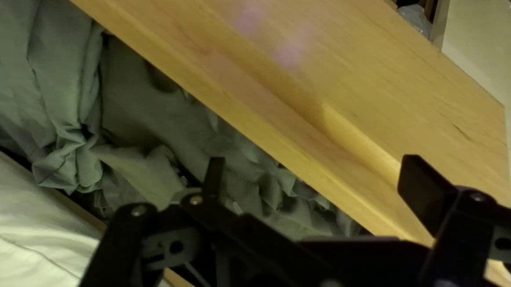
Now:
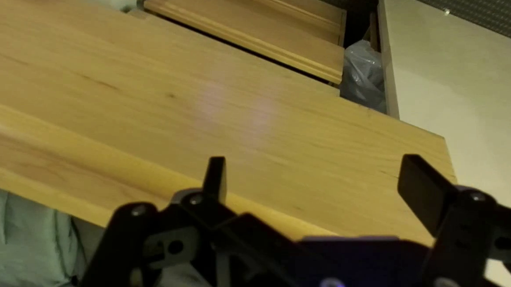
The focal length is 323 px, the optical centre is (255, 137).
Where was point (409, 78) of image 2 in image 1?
[455, 57]
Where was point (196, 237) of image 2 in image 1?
on the gripper
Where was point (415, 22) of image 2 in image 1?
[479, 3]
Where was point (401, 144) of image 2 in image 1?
[464, 97]
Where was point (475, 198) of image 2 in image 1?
on the gripper
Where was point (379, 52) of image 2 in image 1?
[430, 22]
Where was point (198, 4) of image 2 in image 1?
out of view
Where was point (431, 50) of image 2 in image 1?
[485, 37]
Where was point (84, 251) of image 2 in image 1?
[103, 100]
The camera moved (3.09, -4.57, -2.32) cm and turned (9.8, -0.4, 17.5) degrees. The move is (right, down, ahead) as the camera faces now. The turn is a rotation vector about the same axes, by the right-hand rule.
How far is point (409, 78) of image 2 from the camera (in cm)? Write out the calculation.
Match in image 1: (455, 57)
Lens distortion: small
Without the rotation = (455, 57) rotated by (-9.8, 0.4, -17.5) degrees = (426, 59)
Parallax in y = 59 - 78 = -19 px
Pixels from centre = 59 - 137 = -78 px
Depth = (focal length * move down - pixels from centre * move ahead) / parallax = (323 * (-4.57) - (-78) * (-2.32)) / (-19) = (-1476.11 - 180.96) / (-19) = -1657.07 / (-19) = 87.2 cm
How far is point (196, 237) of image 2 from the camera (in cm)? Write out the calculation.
Match in image 1: it moves with the camera, so can't triangulate
Depth by eye: about 11.0 cm
